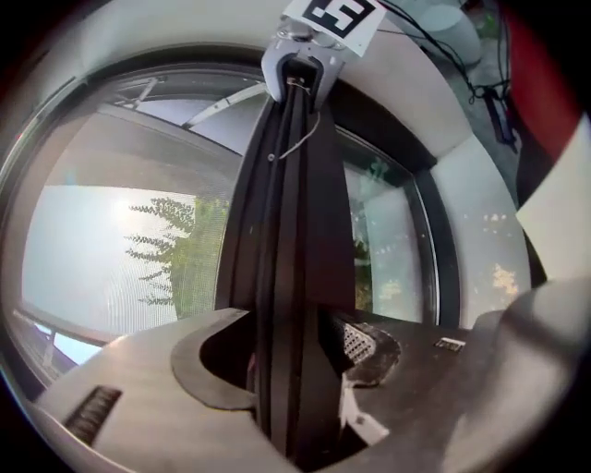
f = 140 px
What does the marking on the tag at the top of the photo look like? It is a blocky black and white pattern on a white card.
What is the distance between pixel [203, 125] and the bar at [291, 185], measured point to point? I need it in millimeters. Roughly is fine. about 514 mm
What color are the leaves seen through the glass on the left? Green
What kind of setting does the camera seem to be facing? It is facing a window with dark frames and pale walls around it.
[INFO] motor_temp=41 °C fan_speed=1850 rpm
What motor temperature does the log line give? 41 °C
